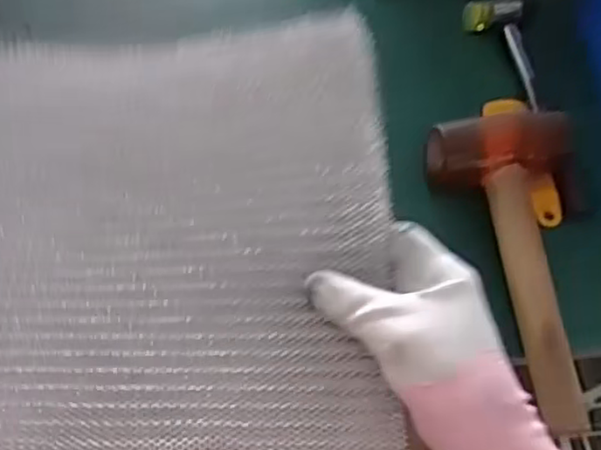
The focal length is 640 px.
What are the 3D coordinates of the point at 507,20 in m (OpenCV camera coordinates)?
(0.167, -0.168, 0.656)

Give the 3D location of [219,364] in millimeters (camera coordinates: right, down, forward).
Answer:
(-44, 77, 345)

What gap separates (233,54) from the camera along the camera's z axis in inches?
17.29

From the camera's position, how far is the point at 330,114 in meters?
0.413

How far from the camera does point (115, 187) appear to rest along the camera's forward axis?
384 millimetres

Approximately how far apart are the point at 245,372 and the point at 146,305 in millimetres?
67

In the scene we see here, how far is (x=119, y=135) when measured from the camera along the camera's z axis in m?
0.399

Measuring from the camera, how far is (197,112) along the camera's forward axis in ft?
1.346

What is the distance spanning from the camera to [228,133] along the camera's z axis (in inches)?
15.89

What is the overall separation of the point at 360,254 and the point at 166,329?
4.64 inches

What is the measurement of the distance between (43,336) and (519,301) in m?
0.343

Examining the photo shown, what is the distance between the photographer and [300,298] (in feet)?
1.206

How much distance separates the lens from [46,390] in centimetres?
31.6

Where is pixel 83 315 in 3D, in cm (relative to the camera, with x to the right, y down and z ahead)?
(-12.2, 5.0, 34.2)

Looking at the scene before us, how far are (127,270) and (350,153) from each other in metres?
0.146

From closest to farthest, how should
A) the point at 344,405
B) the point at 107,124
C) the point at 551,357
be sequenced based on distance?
1. the point at 344,405
2. the point at 107,124
3. the point at 551,357

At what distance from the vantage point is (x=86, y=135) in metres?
0.398

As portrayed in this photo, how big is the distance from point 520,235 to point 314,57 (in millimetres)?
207

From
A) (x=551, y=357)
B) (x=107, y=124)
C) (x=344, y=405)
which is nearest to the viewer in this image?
(x=344, y=405)

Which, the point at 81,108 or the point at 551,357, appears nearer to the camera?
the point at 81,108

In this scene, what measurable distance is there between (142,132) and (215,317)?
129mm
